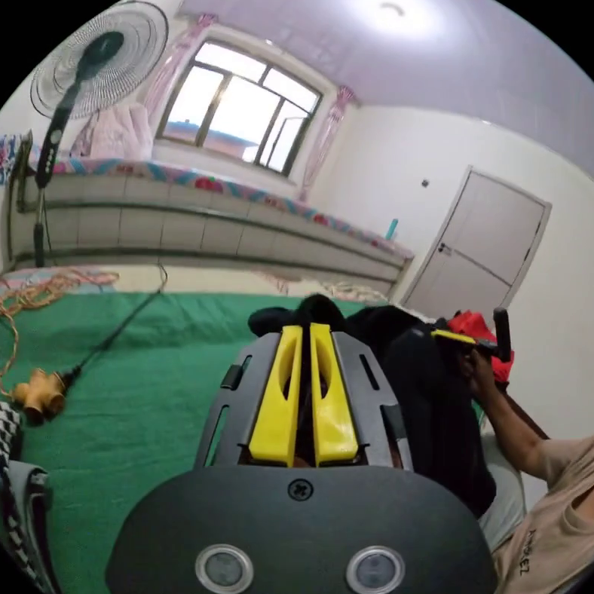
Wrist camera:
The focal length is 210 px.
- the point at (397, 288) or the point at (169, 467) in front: the point at (169, 467)
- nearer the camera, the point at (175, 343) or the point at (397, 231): the point at (175, 343)
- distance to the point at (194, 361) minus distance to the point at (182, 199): -65 cm
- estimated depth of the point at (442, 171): 248 cm
